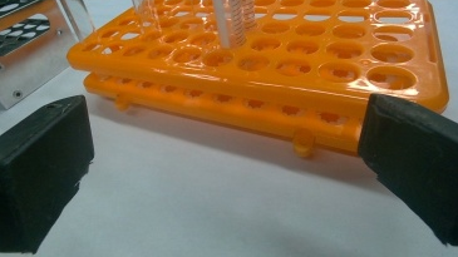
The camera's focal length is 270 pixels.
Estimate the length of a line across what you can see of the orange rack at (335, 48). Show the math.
Actual span ≈ 22.9 cm
Opposite edges: (89, 75), (444, 75)
Apparent span = 444 − 89 = 355 px
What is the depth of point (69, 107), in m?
0.079
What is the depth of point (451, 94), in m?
0.173
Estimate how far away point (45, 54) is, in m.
0.282
